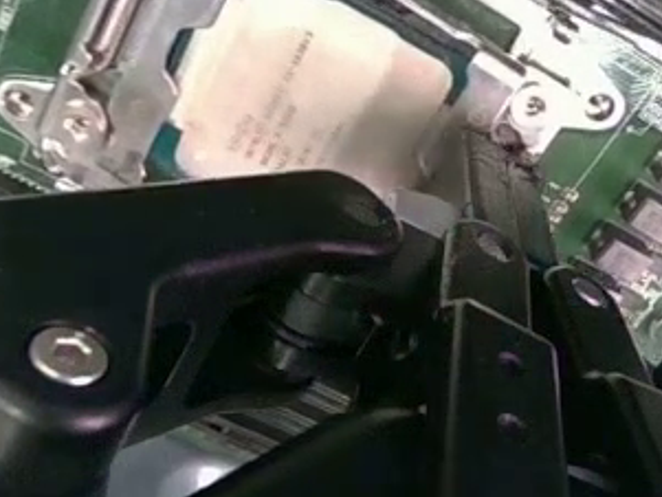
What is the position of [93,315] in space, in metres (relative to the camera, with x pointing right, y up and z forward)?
(-0.020, -0.006, 0.078)

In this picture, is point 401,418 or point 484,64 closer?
point 401,418

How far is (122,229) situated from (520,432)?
44 mm

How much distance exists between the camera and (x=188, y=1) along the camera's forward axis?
153mm

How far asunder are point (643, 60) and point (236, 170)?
0.08 meters

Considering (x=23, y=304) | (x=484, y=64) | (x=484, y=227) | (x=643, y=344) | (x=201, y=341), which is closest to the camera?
(x=23, y=304)

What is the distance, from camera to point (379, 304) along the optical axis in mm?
111

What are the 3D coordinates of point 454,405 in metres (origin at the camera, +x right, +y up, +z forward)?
(0.012, -0.015, 0.081)

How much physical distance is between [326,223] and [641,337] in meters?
0.11

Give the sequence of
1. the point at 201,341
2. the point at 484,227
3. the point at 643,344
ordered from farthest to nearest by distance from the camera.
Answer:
the point at 643,344
the point at 484,227
the point at 201,341

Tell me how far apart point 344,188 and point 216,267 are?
28mm

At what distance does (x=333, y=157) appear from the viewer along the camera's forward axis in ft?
0.54

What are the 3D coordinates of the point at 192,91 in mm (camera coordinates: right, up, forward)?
(-25, 29, 161)

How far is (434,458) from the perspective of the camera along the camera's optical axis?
0.08 metres

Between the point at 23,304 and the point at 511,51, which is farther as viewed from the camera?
the point at 511,51

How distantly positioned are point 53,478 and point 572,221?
0.13 metres

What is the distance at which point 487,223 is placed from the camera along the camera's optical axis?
12.4 centimetres

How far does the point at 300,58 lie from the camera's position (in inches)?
6.10

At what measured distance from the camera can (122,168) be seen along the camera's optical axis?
17.3 cm

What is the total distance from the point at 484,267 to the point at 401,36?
0.176 ft

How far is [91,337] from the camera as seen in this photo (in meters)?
0.08

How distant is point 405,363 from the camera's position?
0.336 ft
